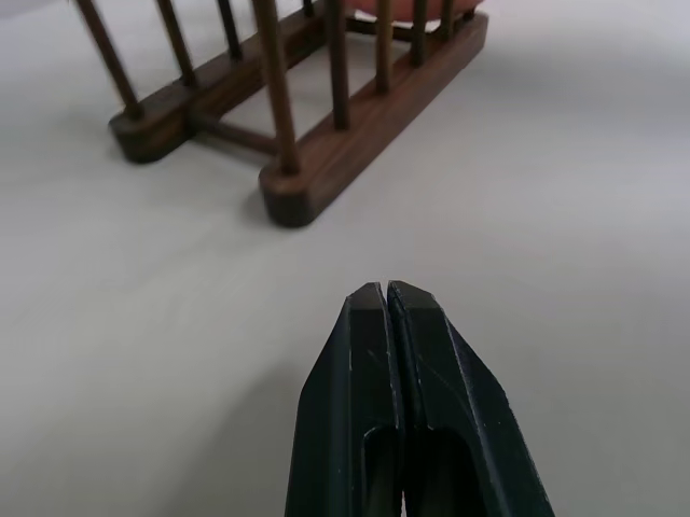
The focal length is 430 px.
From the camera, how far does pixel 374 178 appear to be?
196 mm

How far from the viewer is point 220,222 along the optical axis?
179 mm

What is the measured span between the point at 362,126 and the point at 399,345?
141 millimetres

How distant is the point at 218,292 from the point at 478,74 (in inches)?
8.13

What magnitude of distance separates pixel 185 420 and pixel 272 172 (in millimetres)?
96

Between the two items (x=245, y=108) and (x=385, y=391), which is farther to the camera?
(x=245, y=108)

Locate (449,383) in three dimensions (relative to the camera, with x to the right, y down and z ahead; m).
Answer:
(0.016, 0.019, 0.064)

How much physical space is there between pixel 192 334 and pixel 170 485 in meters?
0.047

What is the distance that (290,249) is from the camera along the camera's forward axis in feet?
0.548

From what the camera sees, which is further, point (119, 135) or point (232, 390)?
point (119, 135)

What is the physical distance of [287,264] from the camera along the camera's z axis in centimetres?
16.2

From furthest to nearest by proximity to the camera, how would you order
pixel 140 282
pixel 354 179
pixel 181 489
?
pixel 354 179, pixel 140 282, pixel 181 489

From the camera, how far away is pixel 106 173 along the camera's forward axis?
20.9cm

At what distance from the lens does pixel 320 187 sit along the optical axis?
0.173 metres

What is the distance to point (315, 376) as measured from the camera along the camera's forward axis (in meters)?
0.069

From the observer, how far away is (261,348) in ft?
0.443

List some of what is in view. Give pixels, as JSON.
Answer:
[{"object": "rack", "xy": [313, 120]}]

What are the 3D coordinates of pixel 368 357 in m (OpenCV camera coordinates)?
(0.004, 0.015, 0.069)
